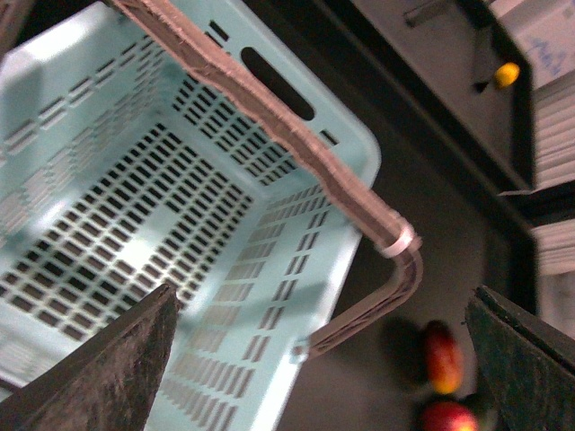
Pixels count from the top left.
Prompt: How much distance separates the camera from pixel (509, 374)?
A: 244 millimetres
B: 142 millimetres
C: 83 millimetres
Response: C

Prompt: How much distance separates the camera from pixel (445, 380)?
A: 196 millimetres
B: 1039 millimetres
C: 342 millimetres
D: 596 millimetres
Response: D

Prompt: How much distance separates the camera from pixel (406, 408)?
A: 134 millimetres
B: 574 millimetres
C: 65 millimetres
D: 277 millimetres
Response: B

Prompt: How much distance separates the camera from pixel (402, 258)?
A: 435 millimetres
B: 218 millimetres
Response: B

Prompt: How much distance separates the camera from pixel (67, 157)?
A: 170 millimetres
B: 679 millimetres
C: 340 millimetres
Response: C

